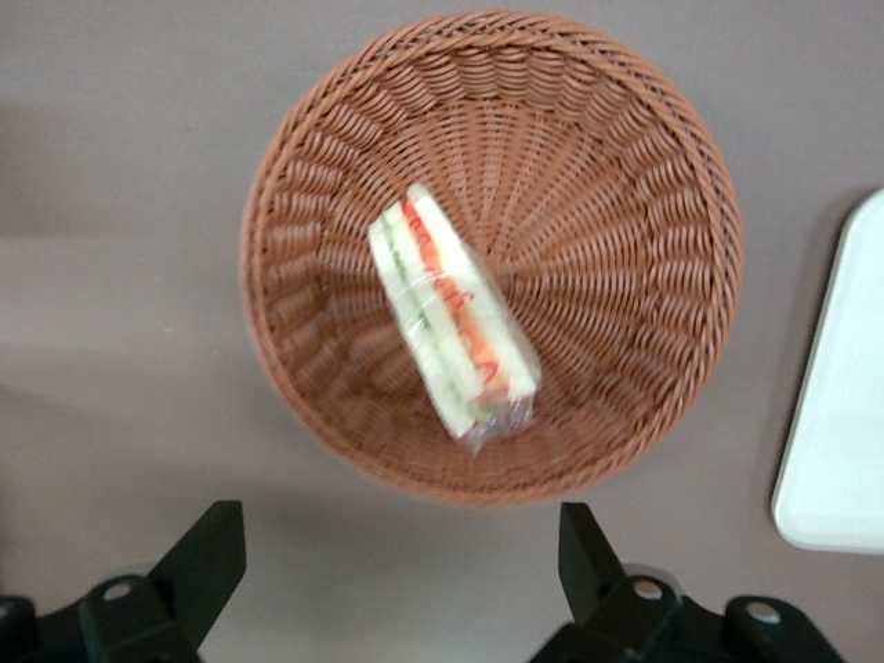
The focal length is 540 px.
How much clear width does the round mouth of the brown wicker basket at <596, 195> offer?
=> 27 centimeters.
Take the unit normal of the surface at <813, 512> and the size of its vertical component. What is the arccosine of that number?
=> 2°.
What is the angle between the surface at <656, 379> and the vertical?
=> 29°.
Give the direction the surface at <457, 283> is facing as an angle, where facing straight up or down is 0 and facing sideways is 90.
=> 42°.
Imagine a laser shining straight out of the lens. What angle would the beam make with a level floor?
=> 74°.
